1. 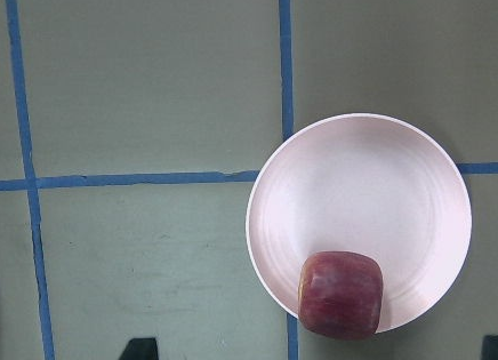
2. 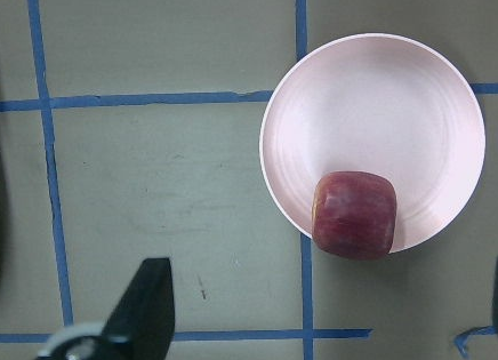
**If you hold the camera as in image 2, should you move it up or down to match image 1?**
Up

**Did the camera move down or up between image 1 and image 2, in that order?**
Down

